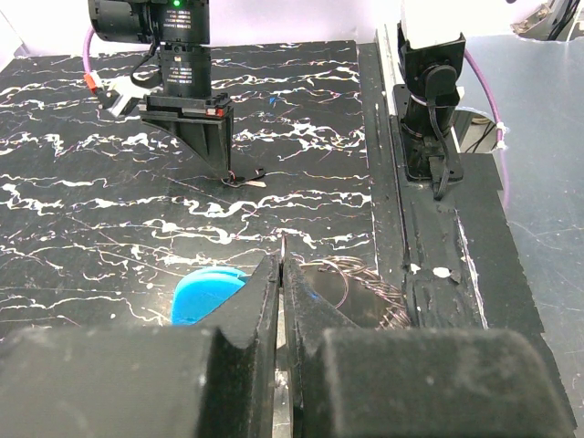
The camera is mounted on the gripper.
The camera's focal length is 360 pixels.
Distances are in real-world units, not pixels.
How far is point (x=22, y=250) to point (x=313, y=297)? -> It comes to 49.3 cm.
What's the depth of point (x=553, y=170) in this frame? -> It's about 45.7 cm away.
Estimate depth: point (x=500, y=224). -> Approximately 41.7 cm.
